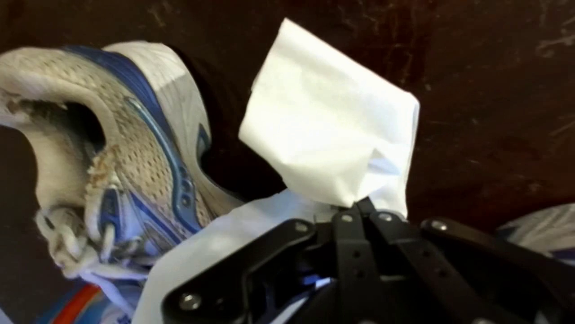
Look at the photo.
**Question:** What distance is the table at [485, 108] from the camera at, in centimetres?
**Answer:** 22.0 cm

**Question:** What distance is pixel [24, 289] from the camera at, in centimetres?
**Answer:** 35.8 cm

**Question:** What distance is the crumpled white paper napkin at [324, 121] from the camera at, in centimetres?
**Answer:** 14.9 cm

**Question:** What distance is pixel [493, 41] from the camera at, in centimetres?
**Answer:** 20.8 cm

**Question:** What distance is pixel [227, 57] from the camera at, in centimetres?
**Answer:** 24.3 cm

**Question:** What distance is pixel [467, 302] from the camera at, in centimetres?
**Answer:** 7.6 cm

